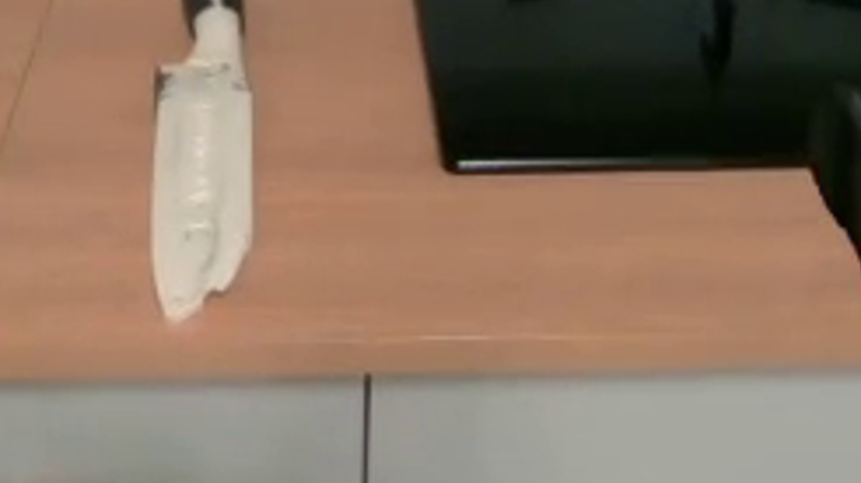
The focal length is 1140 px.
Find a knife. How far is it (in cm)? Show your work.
Location: (201, 124)
Edges: (155, 129), (250, 129)
Apparent size = 250 − 155 = 95 px
Real size ≈ 4.1 cm
Depth = focal length × real size / apparent size = 1140 × 4.1 / 95 = 49.2 cm
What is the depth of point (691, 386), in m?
0.444
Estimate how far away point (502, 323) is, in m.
0.418
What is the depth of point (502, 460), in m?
0.474
